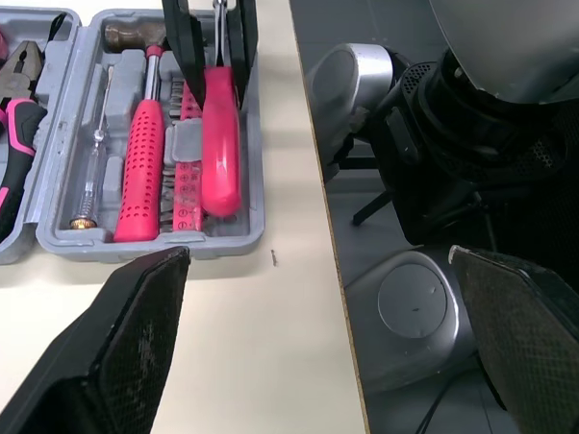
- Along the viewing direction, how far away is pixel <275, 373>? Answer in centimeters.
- The z-distance from the camera to pixel <275, 373> is 19.1 centimeters.
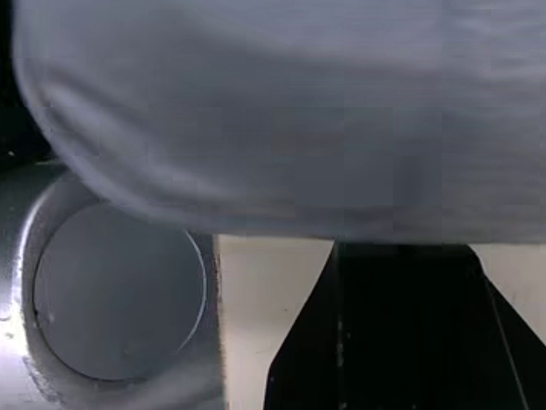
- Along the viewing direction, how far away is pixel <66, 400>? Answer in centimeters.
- The z-distance from the camera to pixel <66, 400> is 20.1 centimeters.
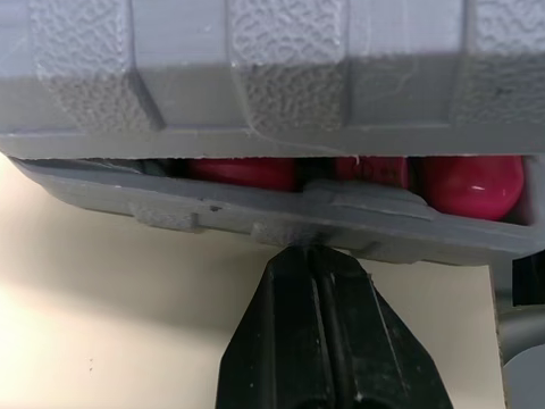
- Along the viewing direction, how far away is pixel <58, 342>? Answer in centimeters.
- The z-distance from the camera to pixel <58, 342> is 9.3 centimeters.
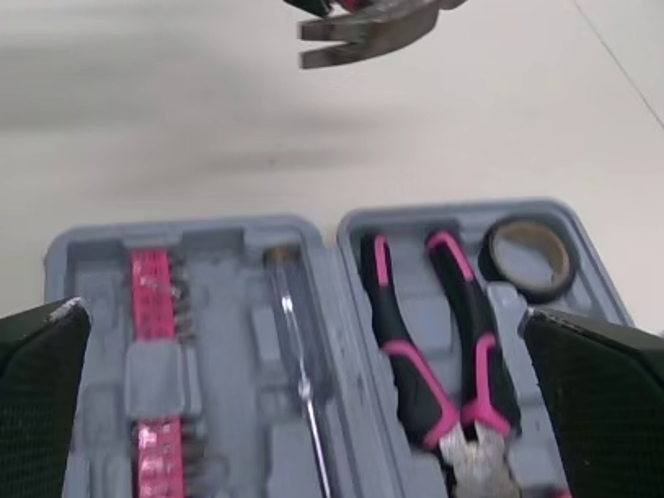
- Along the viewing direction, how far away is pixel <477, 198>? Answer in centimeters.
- The z-distance from the camera to pixel <477, 198> is 34.4 centimeters.
